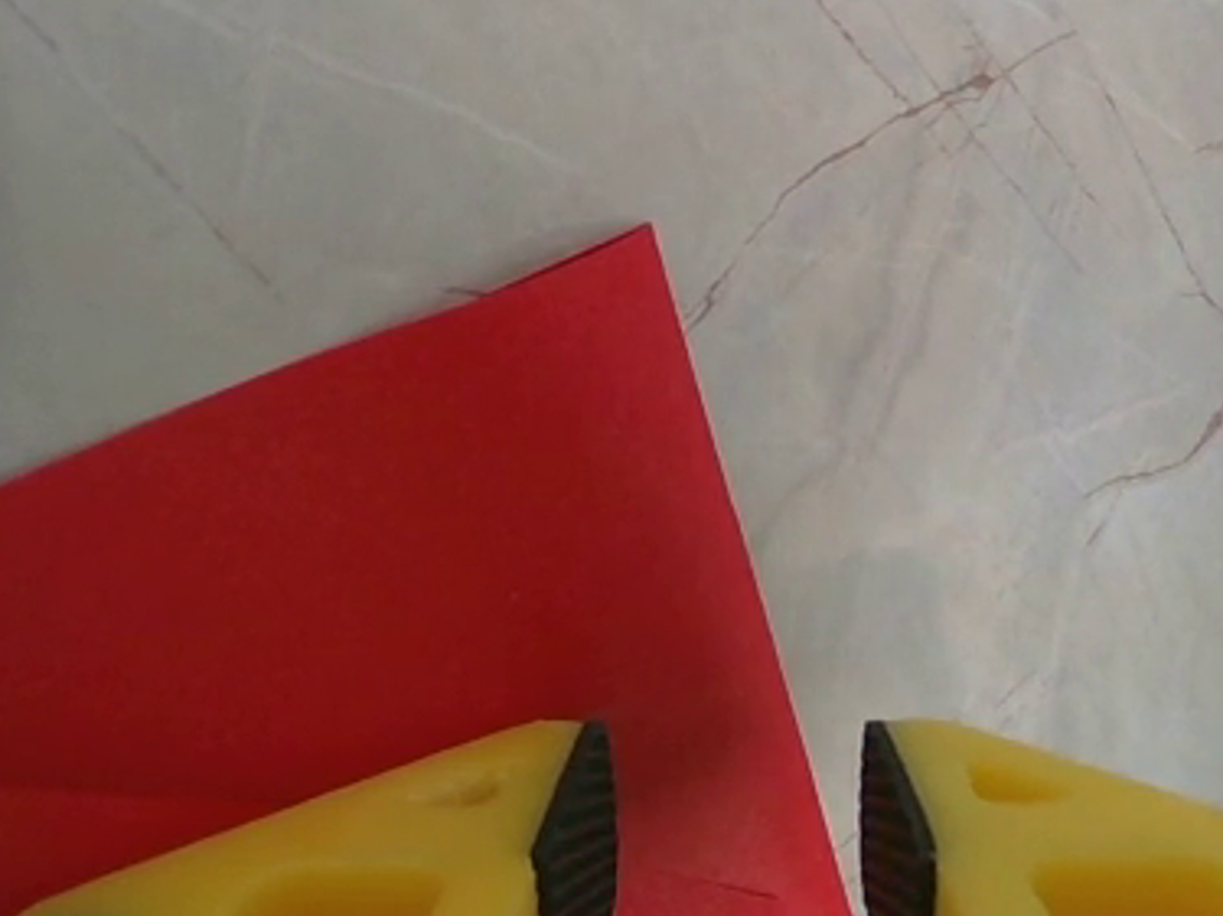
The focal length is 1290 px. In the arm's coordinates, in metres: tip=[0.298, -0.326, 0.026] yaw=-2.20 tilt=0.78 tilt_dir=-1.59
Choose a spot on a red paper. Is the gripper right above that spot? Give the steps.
Red paper: pixel (350, 559)
Going straight down, the gripper lands at: (661, 749)
Gap right in the image ≈ -0.026 m
Gap up in the image ≈ 0.020 m
Image right, in the arm's axes = (cos(yaw), sin(yaw)) = (cos(-2.20), sin(-2.20)) = (-0.589, -0.808)
Image up, in the arm's axes = (-sin(yaw), cos(yaw)) = (0.808, -0.589)
Move = gap right * image right + gap up * image up = -0.026 * (-0.589, -0.808) + 0.020 * (0.808, -0.589) = (0.031, 0.009) m
New position = tip + move = (0.298, -0.326) + (0.031, 0.009) = (0.329, -0.317) m
Length of the move = sqrt(0.031^2 + 0.009^2) = 0.032 m
Lined up (within 0.02 m)? 0.032 >= 0.02, so no
